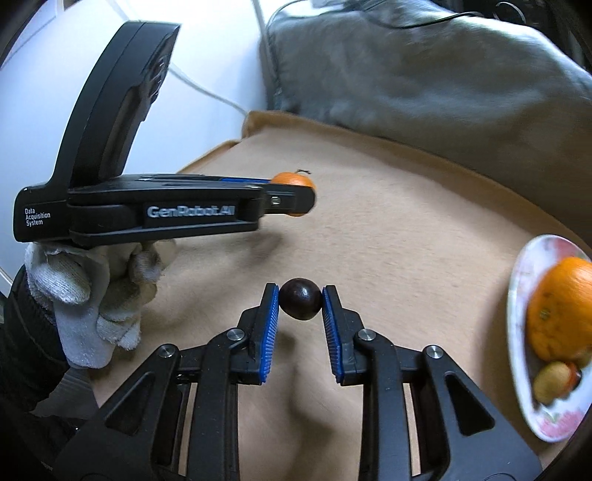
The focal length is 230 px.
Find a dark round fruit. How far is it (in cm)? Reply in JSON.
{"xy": [300, 299], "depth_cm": 11.3}
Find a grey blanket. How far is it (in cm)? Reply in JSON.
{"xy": [448, 86], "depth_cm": 15.1}
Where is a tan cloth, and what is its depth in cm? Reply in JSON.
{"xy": [418, 241], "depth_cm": 17.6}
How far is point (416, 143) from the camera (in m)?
0.23
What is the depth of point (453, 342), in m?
0.12
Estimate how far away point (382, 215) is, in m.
0.20
